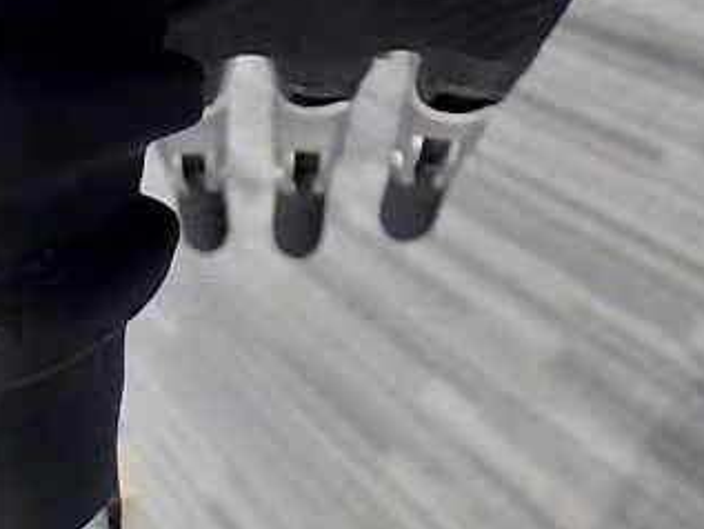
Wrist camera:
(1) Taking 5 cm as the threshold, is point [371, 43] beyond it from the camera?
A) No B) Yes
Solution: B) Yes
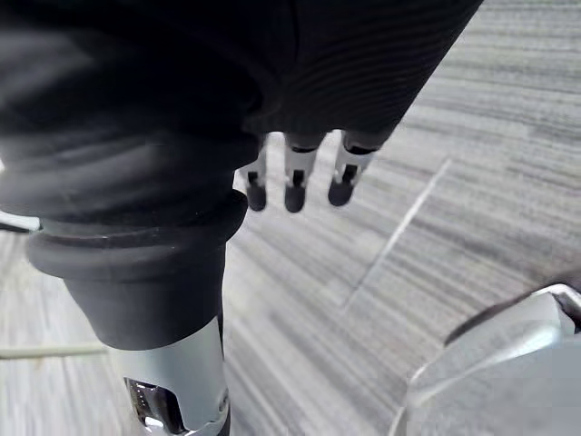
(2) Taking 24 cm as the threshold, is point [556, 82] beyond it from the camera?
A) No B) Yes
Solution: B) Yes
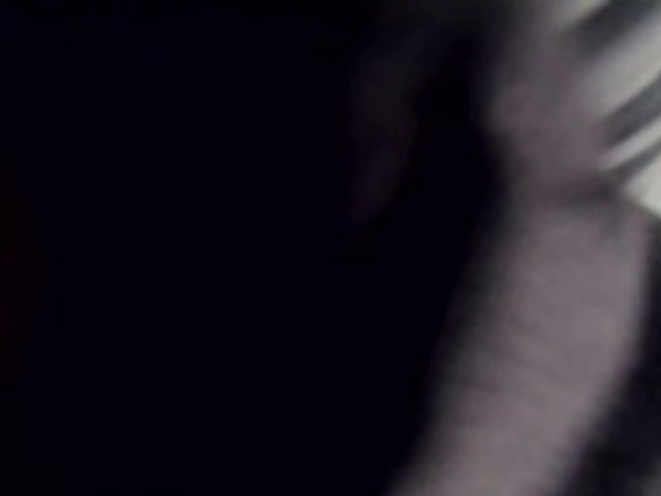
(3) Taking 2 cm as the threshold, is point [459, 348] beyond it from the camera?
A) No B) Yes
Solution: B) Yes
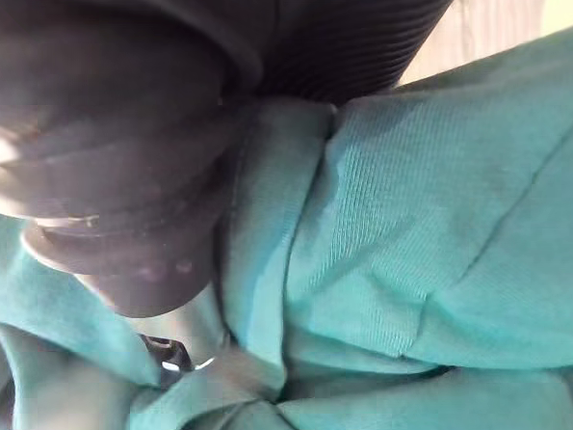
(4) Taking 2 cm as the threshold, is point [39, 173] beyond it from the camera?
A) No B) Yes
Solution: B) Yes
